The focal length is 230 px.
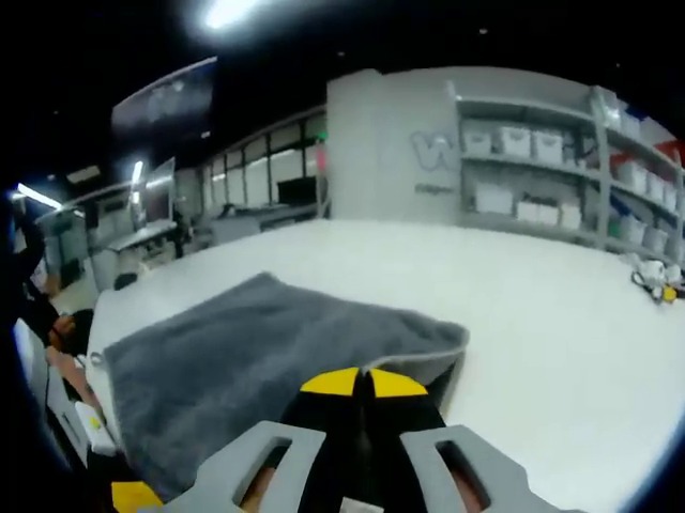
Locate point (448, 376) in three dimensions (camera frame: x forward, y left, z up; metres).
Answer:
(0.180, -0.085, -0.102)

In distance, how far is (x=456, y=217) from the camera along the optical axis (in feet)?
8.005

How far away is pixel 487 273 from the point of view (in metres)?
0.413

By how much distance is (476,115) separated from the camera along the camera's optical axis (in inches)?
71.21

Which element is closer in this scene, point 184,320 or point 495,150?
point 184,320

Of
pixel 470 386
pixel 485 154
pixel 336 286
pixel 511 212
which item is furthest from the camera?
pixel 511 212

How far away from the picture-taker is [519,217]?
5.829 ft

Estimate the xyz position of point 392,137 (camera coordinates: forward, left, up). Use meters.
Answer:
(2.460, -0.432, 1.597)

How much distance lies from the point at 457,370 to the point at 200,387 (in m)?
0.253

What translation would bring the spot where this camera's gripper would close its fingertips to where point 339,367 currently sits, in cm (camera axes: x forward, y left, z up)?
(7.3, 2.8, -4.1)

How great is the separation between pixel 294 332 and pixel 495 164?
2.660 metres

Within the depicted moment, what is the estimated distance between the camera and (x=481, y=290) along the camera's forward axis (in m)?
0.346

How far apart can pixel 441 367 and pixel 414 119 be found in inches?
113.24

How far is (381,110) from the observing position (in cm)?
233.2

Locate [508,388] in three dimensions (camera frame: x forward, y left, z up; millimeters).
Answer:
(151, -139, -112)

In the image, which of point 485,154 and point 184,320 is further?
point 485,154

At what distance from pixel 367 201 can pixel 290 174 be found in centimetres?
193.2

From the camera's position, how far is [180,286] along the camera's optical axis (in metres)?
0.402

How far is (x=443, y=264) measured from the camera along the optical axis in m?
0.474

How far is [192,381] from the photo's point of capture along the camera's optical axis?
16.5 centimetres

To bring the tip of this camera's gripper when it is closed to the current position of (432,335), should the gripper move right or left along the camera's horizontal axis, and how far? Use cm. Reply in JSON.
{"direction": "right", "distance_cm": 7.1}

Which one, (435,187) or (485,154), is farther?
(435,187)

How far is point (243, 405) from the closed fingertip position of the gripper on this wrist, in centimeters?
12.6

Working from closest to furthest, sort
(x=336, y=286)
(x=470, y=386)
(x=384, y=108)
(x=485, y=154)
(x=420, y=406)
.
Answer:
(x=420, y=406), (x=470, y=386), (x=336, y=286), (x=485, y=154), (x=384, y=108)

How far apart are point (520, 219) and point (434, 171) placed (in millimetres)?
1145

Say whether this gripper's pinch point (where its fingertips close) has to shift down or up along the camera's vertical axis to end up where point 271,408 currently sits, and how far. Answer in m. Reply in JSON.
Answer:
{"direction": "down", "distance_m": 0.062}

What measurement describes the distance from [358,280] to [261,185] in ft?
15.014
